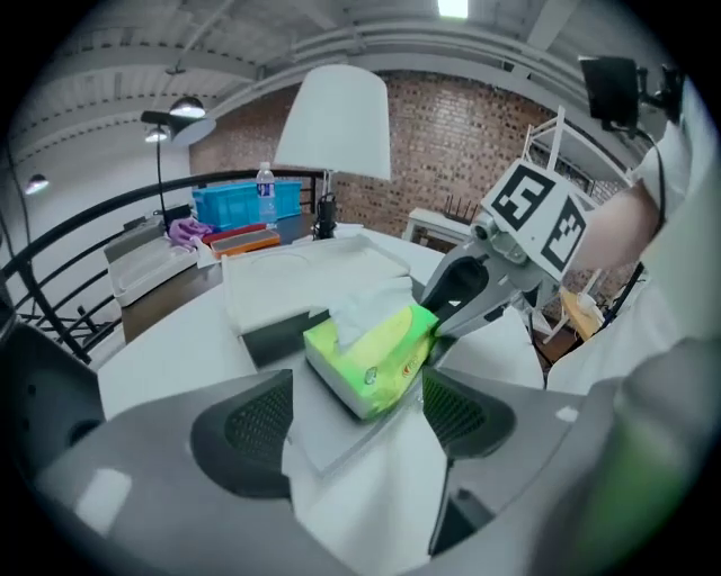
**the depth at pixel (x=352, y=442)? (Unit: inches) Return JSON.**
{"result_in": 4.9}

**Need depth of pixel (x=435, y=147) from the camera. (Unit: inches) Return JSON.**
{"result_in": 59.5}

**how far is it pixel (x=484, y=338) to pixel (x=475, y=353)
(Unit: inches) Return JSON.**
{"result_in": 2.1}

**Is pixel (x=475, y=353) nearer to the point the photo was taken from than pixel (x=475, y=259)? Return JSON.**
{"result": false}

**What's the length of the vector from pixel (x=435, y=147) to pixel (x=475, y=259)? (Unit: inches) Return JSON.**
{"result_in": 84.9}

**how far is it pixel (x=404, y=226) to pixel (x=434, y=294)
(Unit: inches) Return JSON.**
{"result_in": 82.0}

